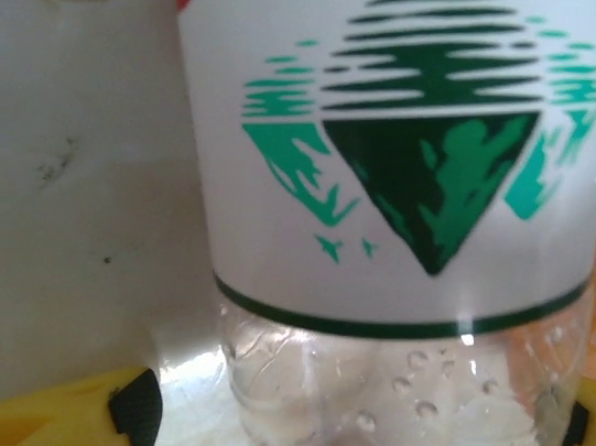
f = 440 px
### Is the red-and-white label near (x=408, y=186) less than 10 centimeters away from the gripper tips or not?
Yes

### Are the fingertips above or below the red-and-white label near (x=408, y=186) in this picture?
Below

